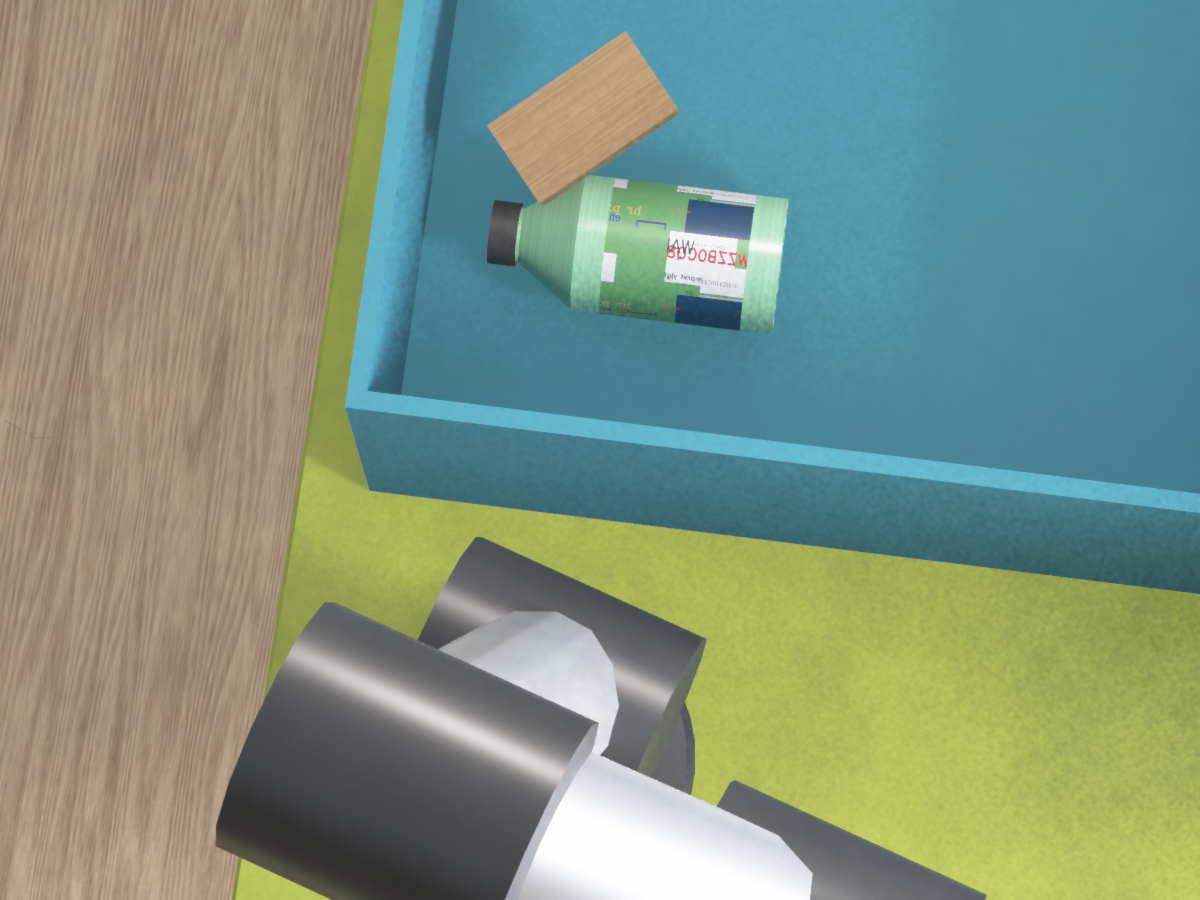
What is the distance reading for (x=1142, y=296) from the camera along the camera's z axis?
2.276 meters

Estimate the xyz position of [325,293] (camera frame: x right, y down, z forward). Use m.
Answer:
(-0.169, -0.097, 2.965)

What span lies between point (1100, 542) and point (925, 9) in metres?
0.300

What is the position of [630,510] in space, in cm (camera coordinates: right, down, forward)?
(1.4, 2.8, 223.0)

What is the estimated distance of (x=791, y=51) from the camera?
2305mm

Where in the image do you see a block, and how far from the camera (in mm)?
(583,119), 2177 mm

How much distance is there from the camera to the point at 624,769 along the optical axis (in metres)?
1.758

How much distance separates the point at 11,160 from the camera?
2987 mm

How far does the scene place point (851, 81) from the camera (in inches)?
90.61

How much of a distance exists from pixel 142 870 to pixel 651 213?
2.665 feet

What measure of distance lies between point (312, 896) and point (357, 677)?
548mm

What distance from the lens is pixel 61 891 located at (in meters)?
2.885

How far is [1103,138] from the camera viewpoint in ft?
7.524

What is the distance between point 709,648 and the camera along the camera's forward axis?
2.244 m

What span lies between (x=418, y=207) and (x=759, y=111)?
17.8 cm

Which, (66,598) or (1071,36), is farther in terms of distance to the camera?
(66,598)

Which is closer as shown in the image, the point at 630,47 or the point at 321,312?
the point at 630,47

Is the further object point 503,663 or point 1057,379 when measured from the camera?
point 1057,379
